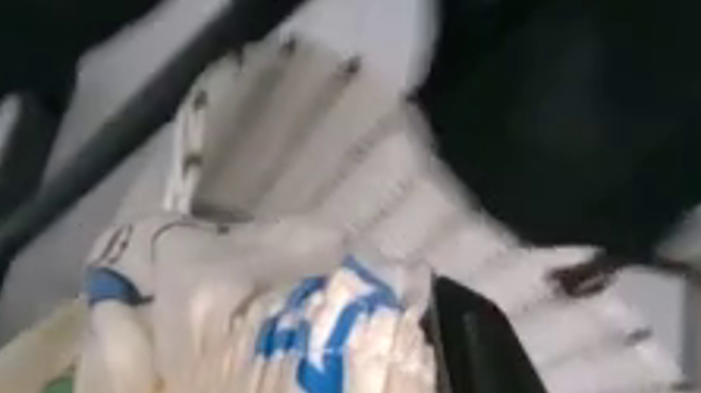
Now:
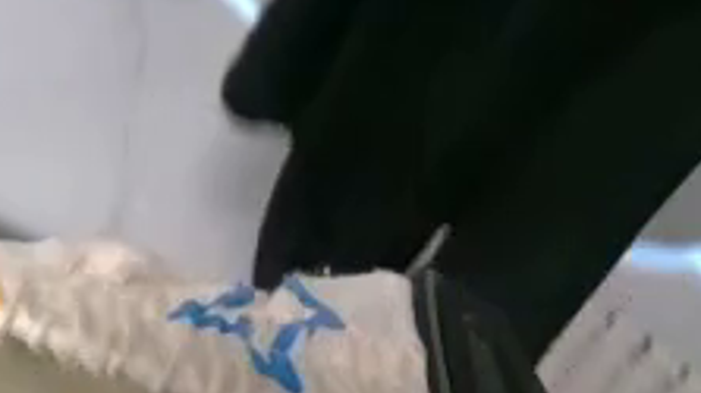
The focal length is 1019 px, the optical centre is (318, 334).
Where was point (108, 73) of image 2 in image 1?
out of view
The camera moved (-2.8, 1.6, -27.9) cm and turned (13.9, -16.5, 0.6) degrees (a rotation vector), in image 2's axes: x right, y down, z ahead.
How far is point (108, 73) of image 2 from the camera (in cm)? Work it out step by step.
Match in image 1: out of view, so can't triangulate
Depth by eye ≈ 125.2 cm
